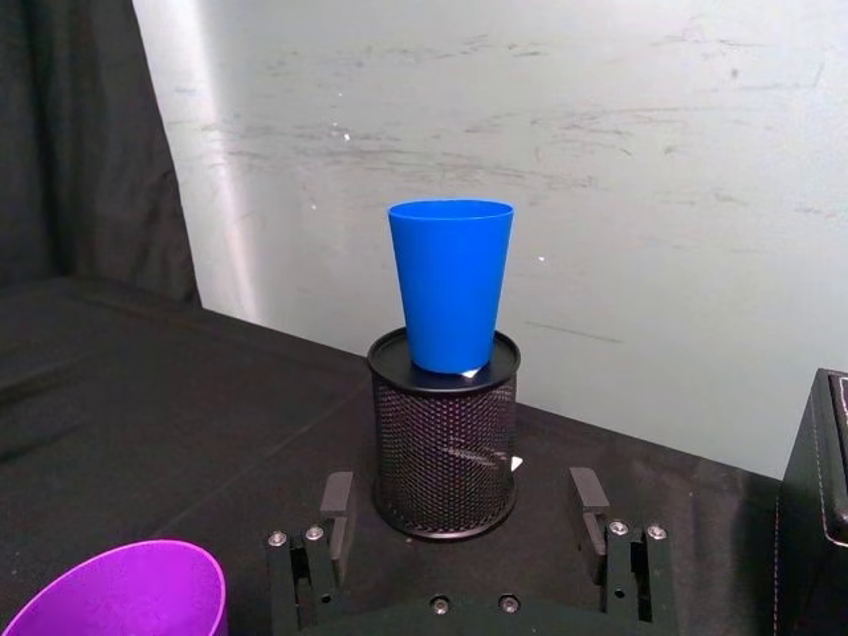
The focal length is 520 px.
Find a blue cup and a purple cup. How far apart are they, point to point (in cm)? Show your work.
Blue cup: pixel (452, 244), depth ≈ 23.7 cm
Purple cup: pixel (146, 588), depth ≈ 19.0 cm
Offset in the image plane ≈ 17.6 cm
Depth offset = 23.7 − 19.0 = 4.7 cm
Total distance = √(offset in the image plane² + depth offset²) = √(17.6² + 4.7²) = 18.2 cm
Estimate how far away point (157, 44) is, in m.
0.952
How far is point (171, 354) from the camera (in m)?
0.517
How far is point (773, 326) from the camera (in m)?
0.534
